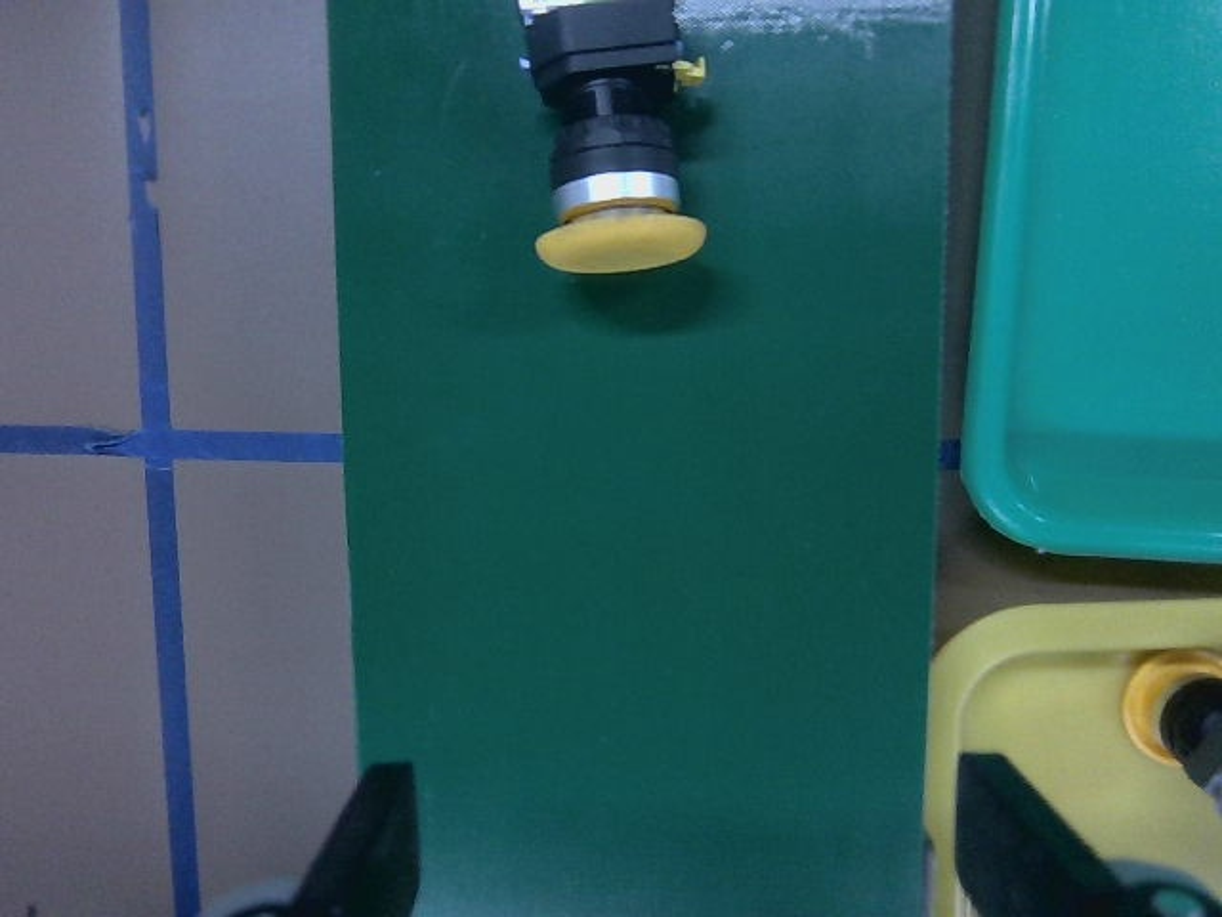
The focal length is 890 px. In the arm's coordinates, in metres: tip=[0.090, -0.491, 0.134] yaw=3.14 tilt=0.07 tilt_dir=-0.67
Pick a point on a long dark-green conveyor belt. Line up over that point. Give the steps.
Long dark-green conveyor belt: pixel (642, 491)
Going straight down, the gripper lands at: (675, 664)
Offset right in the picture ≈ -0.008 m
Offset up in the picture ≈ 0.045 m
Picture right, in the arm's axes = (cos(yaw), sin(yaw)) = (cos(3.14), sin(3.14)) = (-1.000, 0.002)
Picture up, in the arm's axes = (-sin(yaw), cos(yaw)) = (-0.002, -1.000)
Move = offset right · picture right + offset up · picture up = -0.008 · (-1.000, 0.002) + 0.045 · (-0.002, -1.000) = (0.008, -0.045) m
Goal = tip + move = (0.090, -0.491) + (0.008, -0.045) = (0.098, -0.536) m
Distance to move = √(0.008² + (-0.045)²) = 0.046 m
Lined up to begin with (within 0.02 m)? 0.046 ≥ 0.02, so no
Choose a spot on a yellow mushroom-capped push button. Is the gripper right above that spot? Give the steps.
Yellow mushroom-capped push button: pixel (608, 239)
Going straight down, the gripper lands at: (675, 664)
Offset right in the picture ≈ -0.013 m
Offset up in the picture ≈ 0.102 m
Picture right, in the arm's axes = (cos(yaw), sin(yaw)) = (cos(3.14), sin(3.14)) = (-1.000, 0.002)
Picture up, in the arm's axes = (-sin(yaw), cos(yaw)) = (-0.002, -1.000)
Move = offset right · picture right + offset up · picture up = -0.013 · (-1.000, 0.002) + 0.102 · (-0.002, -1.000) = (0.013, -0.102) m
Goal = tip + move = (0.090, -0.491) + (0.013, -0.102) = (0.103, -0.593) m
Distance to move = √(0.013² + (-0.102)²) = 0.103 m
Lined up (within 0.02 m)? 0.103 ≥ 0.02, so no
